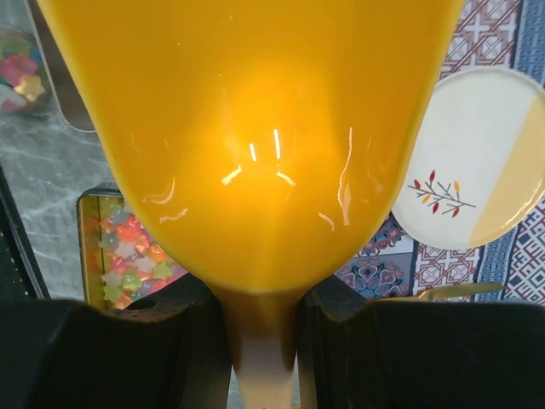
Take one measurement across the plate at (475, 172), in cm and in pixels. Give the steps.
Physical size ≈ 20.7 cm
Edge pixels: (452, 249), (512, 70)
Size in pixels = sqrt((512 - 452)^2 + (249 - 70)^2) = 189 px
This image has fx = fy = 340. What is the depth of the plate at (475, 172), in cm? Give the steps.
Depth = focal length * physical size / size in pixels = 340 * 20.7 / 189 = 37.2 cm
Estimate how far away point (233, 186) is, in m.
0.066
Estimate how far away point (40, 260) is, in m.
0.366
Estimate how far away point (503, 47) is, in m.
0.349
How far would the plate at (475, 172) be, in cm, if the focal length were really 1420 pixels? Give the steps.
Depth = focal length * physical size / size in pixels = 1420 * 20.7 / 189 = 155.5 cm
